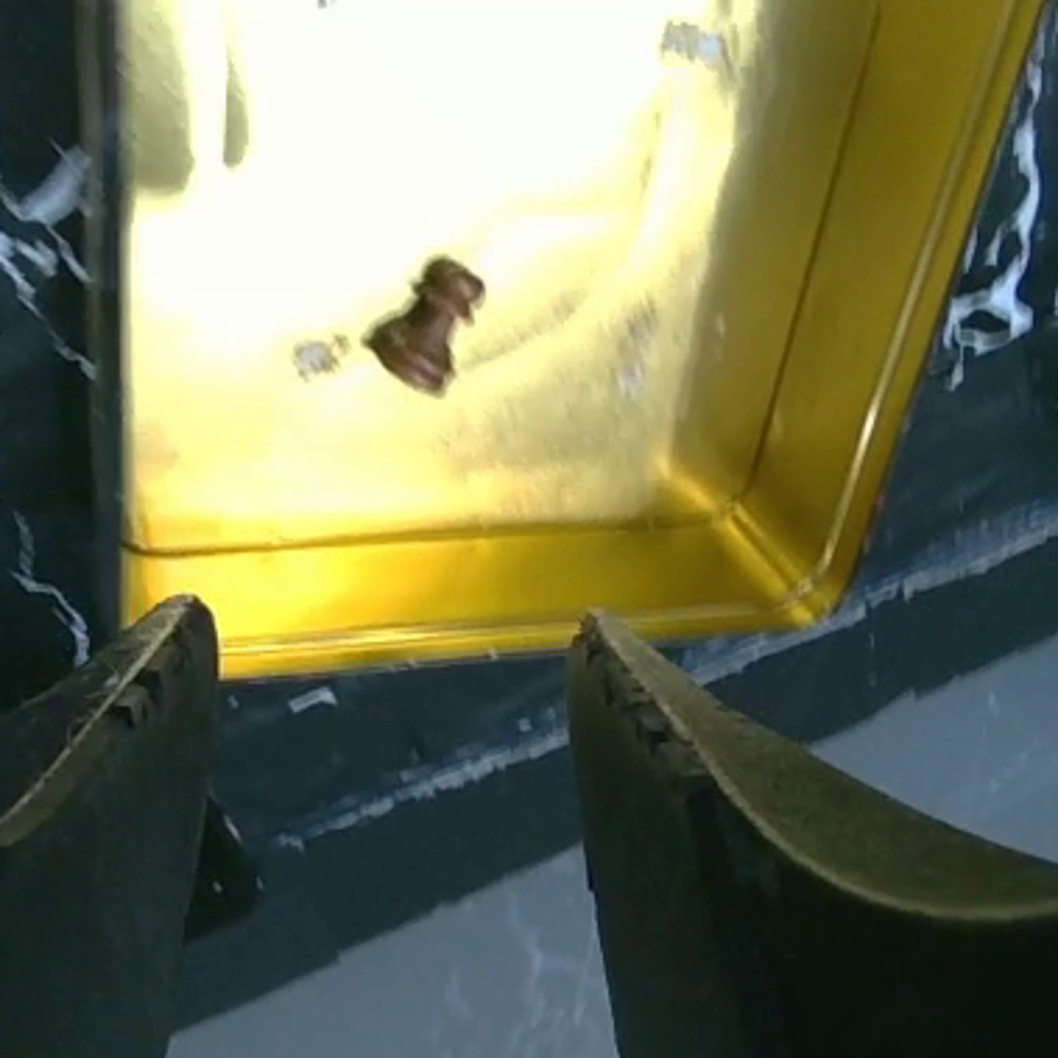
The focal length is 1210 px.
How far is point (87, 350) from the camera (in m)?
0.260
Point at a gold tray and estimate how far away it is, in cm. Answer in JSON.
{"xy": [587, 43], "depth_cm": 25.1}
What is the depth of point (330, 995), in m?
0.392
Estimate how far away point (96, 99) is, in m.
0.232
